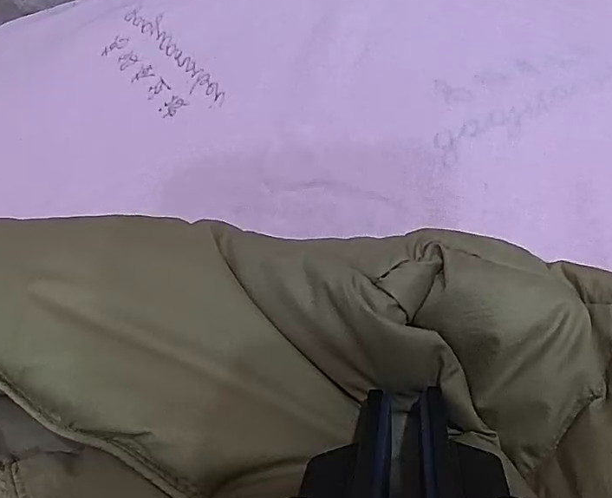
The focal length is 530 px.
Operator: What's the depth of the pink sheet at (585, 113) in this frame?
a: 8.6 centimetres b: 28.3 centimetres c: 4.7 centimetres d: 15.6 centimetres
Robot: d
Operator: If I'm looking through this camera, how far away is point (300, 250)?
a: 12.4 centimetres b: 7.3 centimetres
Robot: a
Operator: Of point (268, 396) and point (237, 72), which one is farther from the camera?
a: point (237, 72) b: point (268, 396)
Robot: a
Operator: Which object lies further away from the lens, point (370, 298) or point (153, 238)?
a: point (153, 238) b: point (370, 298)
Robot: a
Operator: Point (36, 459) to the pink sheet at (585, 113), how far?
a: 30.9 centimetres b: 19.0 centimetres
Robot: b
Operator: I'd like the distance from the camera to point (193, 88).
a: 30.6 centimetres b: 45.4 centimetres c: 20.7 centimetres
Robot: c
